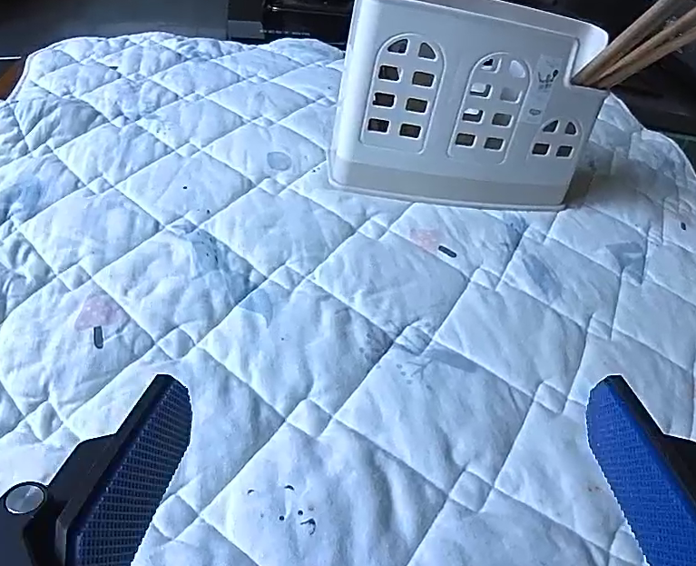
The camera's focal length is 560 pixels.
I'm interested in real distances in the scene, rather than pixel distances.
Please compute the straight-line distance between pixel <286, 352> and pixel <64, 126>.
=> They're about 11.2 inches apart.
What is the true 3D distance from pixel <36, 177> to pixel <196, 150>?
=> ~5.0 inches
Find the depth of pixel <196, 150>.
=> Around 16.2 inches.
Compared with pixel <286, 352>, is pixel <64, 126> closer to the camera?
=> No
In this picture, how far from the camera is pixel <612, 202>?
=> I'd estimate 17.9 inches.
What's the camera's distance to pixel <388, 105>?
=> Pixel <388, 105> sits about 14.1 inches away.
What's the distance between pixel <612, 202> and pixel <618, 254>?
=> It's about 3.4 inches.
